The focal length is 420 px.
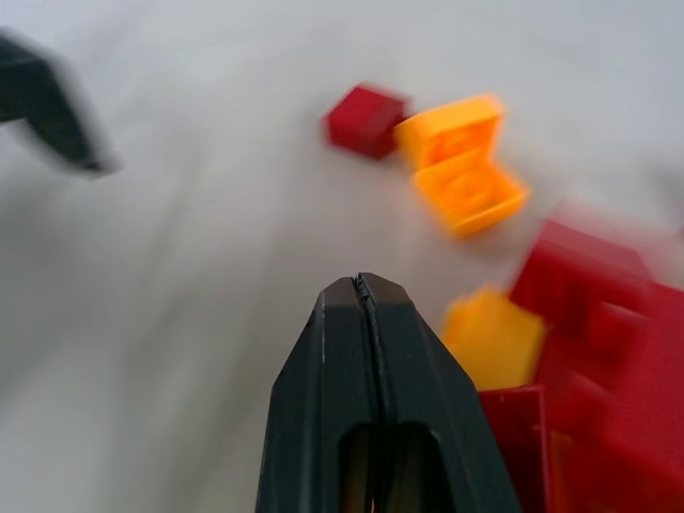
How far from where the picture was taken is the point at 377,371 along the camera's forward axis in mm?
63

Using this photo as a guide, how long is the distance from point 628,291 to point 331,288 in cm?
8.2

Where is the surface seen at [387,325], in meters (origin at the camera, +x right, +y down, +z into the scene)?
(0.008, 0.011, 0.070)

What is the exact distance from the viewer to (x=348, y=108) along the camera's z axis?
194 millimetres

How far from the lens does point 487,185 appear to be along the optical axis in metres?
0.169

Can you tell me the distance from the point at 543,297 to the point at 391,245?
0.059 m

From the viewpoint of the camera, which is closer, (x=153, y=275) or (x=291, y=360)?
(x=291, y=360)

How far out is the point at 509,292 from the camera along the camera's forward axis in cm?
13.4

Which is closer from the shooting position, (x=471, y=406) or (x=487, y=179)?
(x=471, y=406)

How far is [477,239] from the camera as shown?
6.49 inches

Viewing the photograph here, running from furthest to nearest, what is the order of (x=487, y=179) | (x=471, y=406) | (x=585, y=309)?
(x=487, y=179), (x=585, y=309), (x=471, y=406)

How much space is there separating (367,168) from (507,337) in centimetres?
9.9

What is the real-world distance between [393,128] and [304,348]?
0.143m

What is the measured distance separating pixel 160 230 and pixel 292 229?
2.15 inches

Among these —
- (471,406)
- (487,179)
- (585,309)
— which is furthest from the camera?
(487,179)

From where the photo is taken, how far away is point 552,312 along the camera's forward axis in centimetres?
12.8

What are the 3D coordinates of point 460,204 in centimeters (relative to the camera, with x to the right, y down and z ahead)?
(4.8, -2.0, 16.5)

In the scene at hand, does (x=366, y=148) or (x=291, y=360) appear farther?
(x=366, y=148)

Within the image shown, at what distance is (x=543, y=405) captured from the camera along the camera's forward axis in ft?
0.297

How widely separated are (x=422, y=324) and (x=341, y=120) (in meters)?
0.139

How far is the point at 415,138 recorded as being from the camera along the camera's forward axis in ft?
0.575

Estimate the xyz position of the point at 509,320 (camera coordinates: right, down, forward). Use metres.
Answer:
(0.053, 0.020, 0.128)

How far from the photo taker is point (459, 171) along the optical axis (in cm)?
17.4
